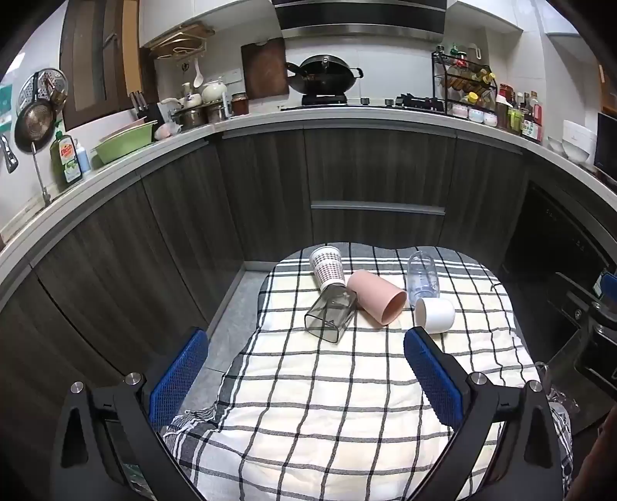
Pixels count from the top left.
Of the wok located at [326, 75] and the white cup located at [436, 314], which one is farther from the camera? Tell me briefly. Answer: The wok is more distant.
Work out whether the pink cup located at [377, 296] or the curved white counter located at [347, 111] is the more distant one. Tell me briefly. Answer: Looks like the curved white counter.
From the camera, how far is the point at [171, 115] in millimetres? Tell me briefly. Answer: 1094 millimetres or so.
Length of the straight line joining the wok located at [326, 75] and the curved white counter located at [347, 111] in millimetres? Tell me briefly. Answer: They're about 266 millimetres apart.
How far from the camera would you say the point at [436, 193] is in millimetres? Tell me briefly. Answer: The camera is 851 millimetres from the point at [436, 193].
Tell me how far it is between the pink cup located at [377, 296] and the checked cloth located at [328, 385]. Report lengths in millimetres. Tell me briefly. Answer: They're about 178 millimetres apart.
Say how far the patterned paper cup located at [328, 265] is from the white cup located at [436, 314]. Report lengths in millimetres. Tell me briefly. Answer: About 237 millimetres apart.
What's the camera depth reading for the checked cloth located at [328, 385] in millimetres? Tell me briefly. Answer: I'd estimate 343 millimetres.
